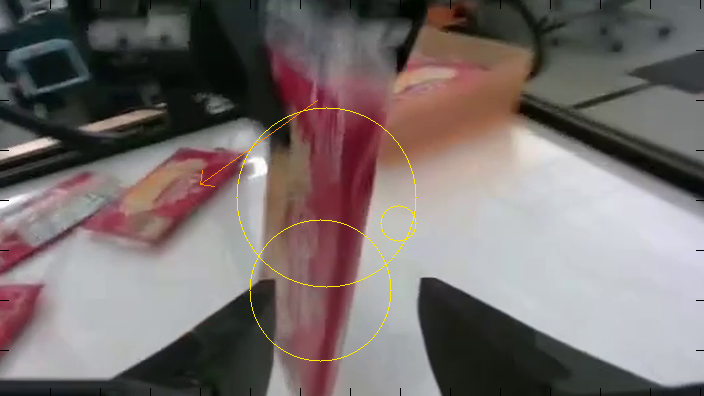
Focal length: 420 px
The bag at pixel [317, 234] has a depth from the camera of 15 centimeters.
